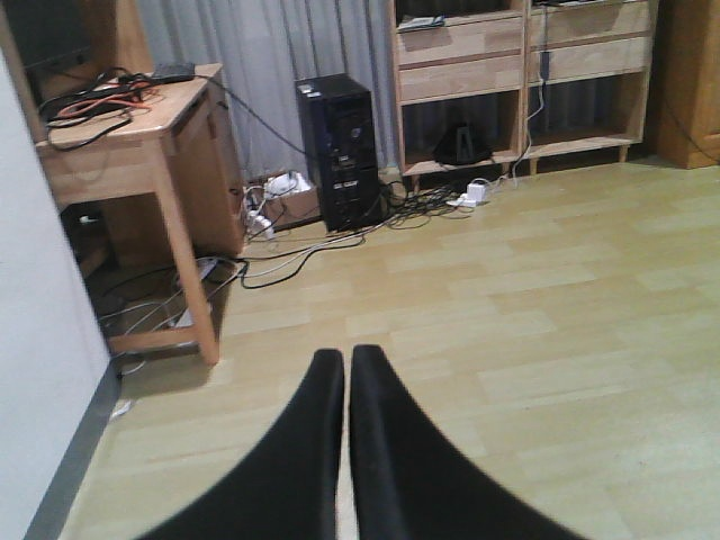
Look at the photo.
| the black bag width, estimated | 23.6 centimetres |
